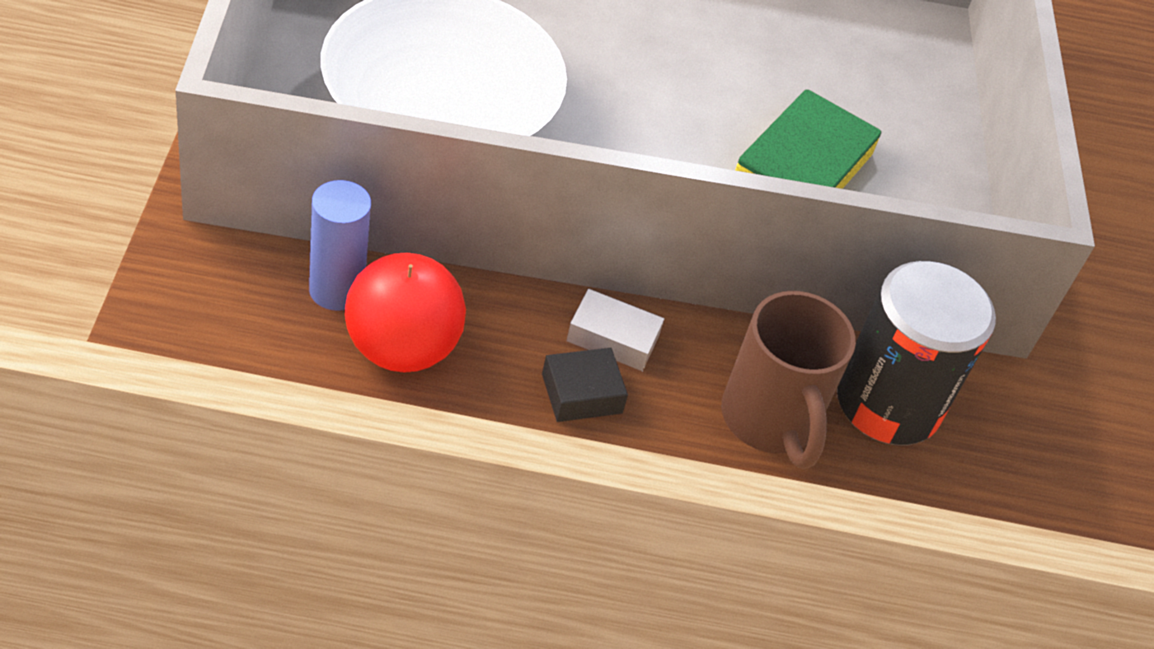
(1) If you measured straight from the point at (814, 393) to the cylinder at (338, 241) with a ruler, what would you get?
Solution: about 12 in
(2) What depth would a depth sensor at the camera report for the sponge at (812, 144)?
Solution: about 47 in
(3) checking depth order, the point at (705, 3) or the cylinder at (338, 241) nearer the camera?
Solution: the cylinder at (338, 241)
(4) From the sponge at (812, 144), how far is the point at (581, 186)?
Solution: about 10 in
(5) How far away from the viewer does the block at (615, 329) sit?
Solution: about 41 in
(6) Distance of the point at (255, 205) from the lens?
Solution: about 42 in
(7) Would you say the point at (581, 186) lies more than 90 in from where the camera is?
Solution: no
(8) I need to know if the point at (724, 240) is closer than 70 in to the camera.
Solution: yes
